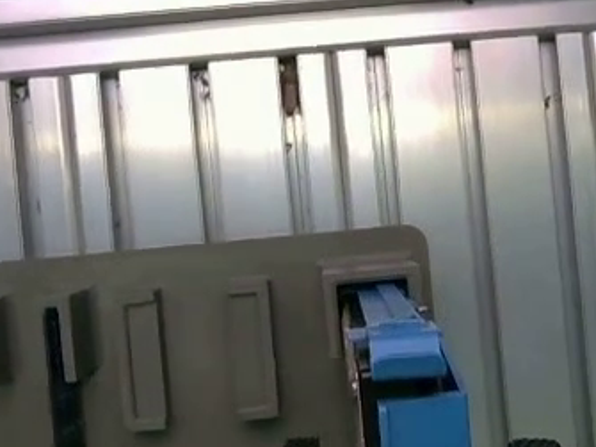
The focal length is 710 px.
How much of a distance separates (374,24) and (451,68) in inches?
1.58

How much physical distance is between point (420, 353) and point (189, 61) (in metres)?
0.208

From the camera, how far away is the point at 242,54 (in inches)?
12.58

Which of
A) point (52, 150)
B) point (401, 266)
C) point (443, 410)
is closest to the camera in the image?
point (443, 410)

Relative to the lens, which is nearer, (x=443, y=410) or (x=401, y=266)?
(x=443, y=410)

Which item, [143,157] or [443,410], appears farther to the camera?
[143,157]

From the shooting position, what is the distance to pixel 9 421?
1.043ft

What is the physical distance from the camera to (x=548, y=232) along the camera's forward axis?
12.36 inches

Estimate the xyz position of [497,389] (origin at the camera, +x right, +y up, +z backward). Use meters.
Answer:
(0.091, -0.075, -0.317)

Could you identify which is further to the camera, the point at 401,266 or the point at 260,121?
the point at 260,121

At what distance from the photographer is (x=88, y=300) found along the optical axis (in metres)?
0.309

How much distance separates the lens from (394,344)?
159 mm

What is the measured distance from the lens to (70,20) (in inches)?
12.57

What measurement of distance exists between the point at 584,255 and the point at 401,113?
10.7 cm

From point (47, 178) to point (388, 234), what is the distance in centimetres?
15.3

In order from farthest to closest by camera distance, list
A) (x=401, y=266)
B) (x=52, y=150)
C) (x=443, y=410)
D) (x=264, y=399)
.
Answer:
(x=52, y=150) > (x=264, y=399) > (x=401, y=266) > (x=443, y=410)

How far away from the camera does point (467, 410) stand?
0.159 meters

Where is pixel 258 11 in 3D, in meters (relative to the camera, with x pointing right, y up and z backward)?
(-0.017, 0.095, -0.318)

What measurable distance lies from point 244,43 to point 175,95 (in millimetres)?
39

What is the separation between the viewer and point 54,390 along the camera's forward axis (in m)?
0.292

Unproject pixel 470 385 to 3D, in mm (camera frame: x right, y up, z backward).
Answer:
(78, -73, -315)

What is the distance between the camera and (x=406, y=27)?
31.5cm

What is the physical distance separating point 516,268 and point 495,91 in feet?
0.266
